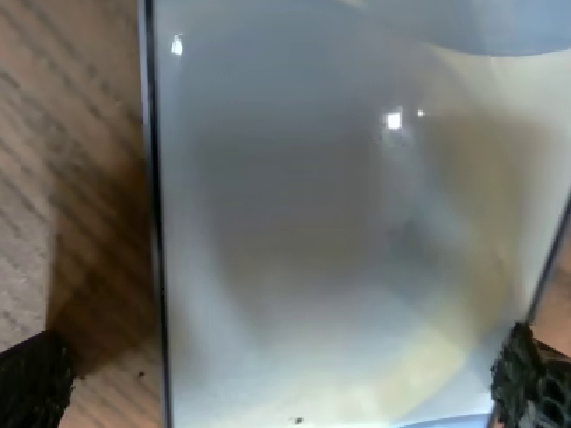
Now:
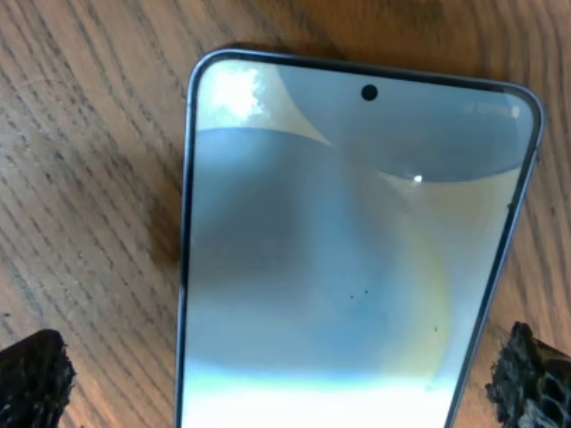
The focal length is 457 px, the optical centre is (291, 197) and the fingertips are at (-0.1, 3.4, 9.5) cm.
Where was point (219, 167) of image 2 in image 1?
[193, 52]
